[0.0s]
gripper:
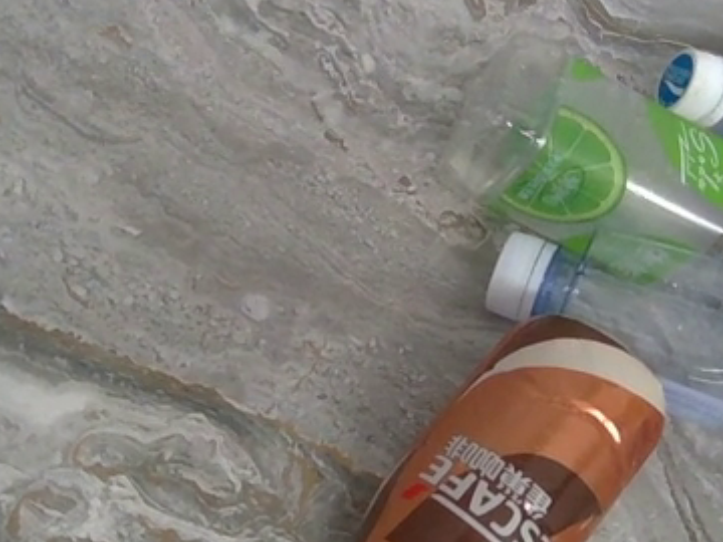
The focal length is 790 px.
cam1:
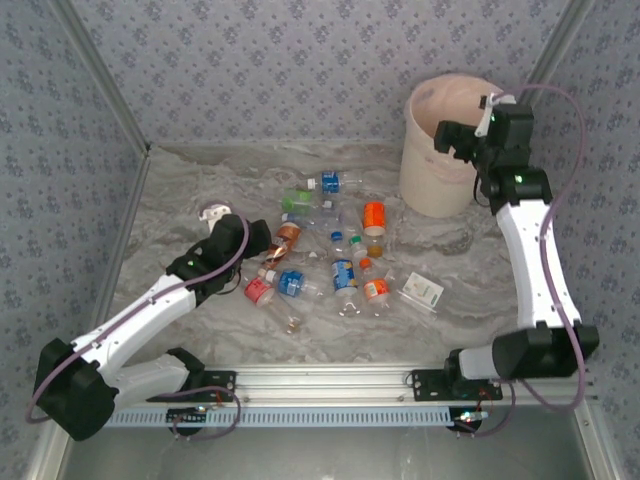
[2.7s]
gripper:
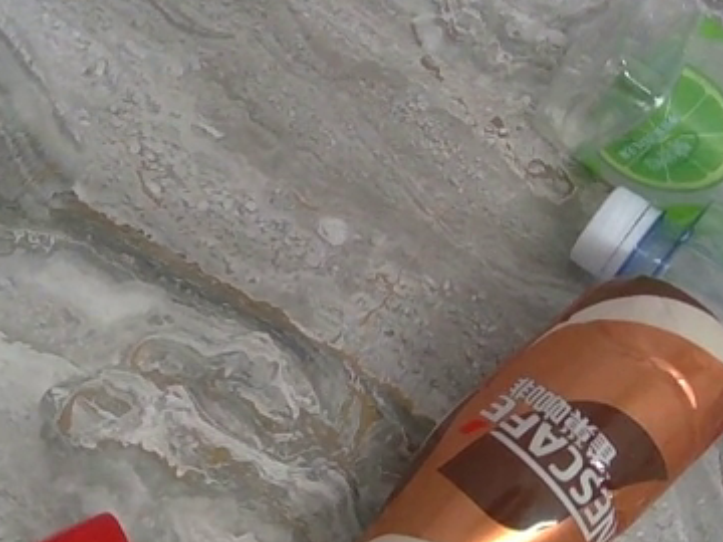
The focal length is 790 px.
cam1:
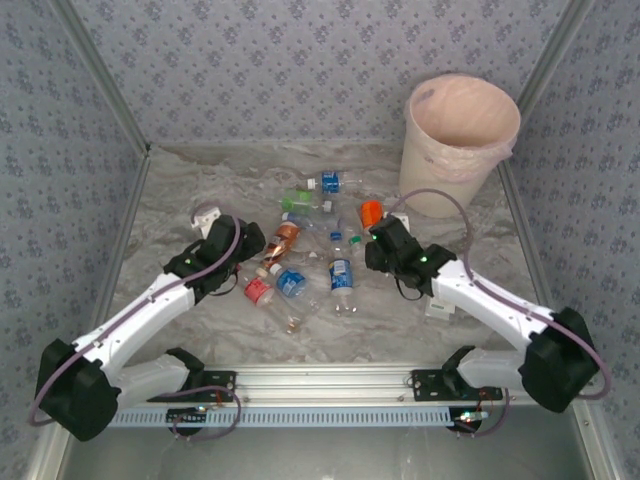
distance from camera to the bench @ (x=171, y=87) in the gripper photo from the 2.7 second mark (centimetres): 26.3
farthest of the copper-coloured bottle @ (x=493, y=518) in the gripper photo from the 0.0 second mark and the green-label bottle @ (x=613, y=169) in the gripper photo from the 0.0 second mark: green-label bottle
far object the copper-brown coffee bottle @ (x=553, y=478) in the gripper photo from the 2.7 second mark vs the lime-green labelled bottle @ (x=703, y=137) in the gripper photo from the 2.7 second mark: lime-green labelled bottle
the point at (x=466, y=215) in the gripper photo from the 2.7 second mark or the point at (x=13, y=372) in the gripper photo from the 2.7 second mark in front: point at (x=13, y=372) in the gripper photo from the 2.7 second mark
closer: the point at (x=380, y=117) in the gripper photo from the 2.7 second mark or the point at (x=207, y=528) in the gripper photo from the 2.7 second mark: point at (x=207, y=528) in the gripper photo from the 2.7 second mark
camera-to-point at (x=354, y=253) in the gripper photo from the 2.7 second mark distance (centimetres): 27.0
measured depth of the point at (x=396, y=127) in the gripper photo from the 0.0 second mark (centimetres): 33.5
